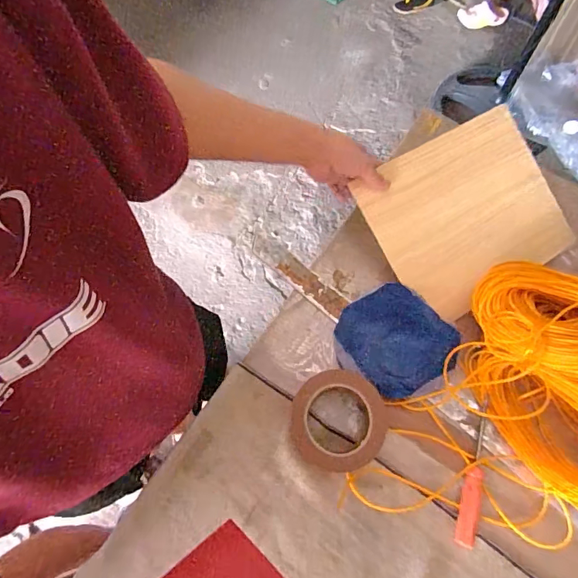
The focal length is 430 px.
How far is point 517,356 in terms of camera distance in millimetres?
507

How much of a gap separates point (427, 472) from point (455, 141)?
458 millimetres

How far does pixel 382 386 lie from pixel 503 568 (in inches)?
9.26

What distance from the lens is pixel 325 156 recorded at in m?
0.52

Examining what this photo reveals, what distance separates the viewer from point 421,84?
5.586 ft

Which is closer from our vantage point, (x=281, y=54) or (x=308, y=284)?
(x=308, y=284)

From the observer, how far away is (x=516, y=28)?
174.0cm

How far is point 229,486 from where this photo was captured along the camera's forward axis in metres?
0.55

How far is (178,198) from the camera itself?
5.280 ft

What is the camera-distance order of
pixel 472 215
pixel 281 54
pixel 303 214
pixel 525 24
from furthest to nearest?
1. pixel 281 54
2. pixel 525 24
3. pixel 303 214
4. pixel 472 215

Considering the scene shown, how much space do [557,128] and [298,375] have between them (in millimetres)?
1549

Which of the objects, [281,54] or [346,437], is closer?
[346,437]

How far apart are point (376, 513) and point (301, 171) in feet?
4.15

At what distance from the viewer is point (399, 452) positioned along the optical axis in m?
0.56

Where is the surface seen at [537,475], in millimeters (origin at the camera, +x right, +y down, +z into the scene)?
(296, 219, 516)

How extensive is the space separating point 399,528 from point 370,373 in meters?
0.18

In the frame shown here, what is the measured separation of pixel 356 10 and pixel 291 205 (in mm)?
1145

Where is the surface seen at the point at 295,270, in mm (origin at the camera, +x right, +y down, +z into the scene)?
(10, -29, 636)

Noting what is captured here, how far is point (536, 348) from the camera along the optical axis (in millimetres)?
493

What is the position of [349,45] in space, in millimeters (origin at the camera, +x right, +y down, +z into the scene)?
(282, -1139, 1908)

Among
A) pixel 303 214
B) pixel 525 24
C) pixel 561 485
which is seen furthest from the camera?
pixel 525 24

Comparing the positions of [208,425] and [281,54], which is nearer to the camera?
[208,425]

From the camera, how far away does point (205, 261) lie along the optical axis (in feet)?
4.83
